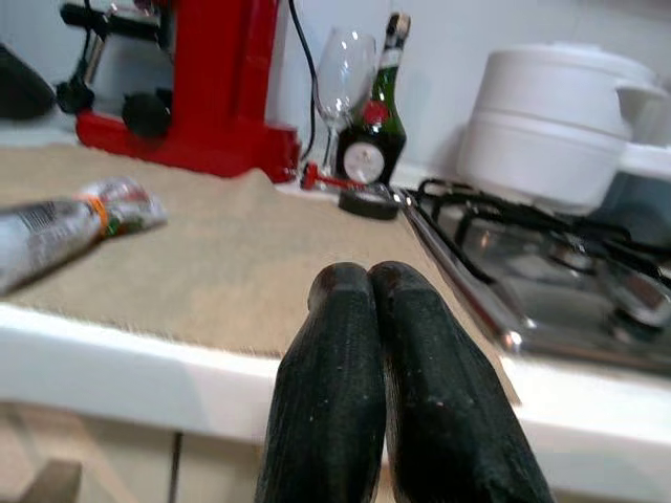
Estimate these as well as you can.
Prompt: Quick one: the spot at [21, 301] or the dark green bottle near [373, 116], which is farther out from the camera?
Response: dark green bottle near [373, 116]

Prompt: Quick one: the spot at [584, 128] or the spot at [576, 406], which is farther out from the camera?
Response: spot at [584, 128]

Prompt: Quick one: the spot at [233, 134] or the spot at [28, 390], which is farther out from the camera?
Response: spot at [233, 134]

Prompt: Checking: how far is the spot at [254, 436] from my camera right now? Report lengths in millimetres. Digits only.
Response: 181

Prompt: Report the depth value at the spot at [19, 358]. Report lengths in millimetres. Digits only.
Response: 167

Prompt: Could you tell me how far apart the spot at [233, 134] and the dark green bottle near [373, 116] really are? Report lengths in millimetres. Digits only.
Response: 203

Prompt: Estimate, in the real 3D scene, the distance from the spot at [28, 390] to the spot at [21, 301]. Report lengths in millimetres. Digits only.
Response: 37

